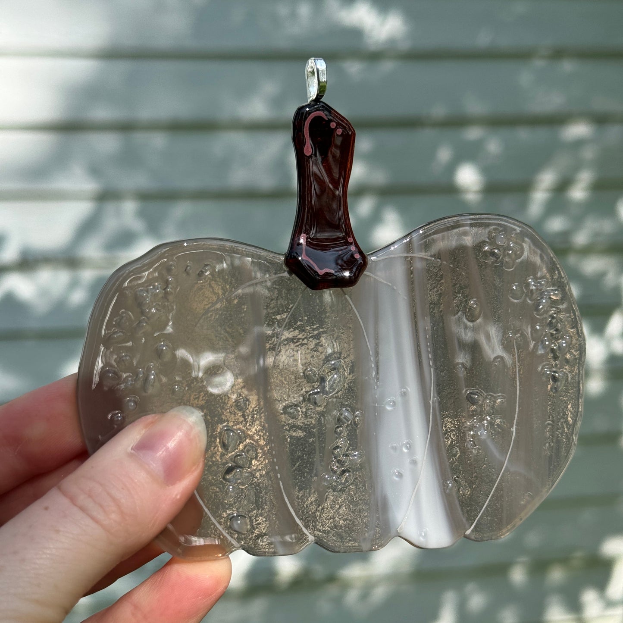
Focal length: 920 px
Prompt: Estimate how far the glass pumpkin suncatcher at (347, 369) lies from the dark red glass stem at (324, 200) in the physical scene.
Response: 1.4 inches

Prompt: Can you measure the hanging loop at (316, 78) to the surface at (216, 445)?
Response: 3.1 inches

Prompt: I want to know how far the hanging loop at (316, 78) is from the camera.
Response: 7.4 inches

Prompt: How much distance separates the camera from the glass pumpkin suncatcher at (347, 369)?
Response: 7.7 inches

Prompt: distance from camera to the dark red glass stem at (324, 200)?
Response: 7.4 inches

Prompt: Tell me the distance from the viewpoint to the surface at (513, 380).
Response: 8.1 inches

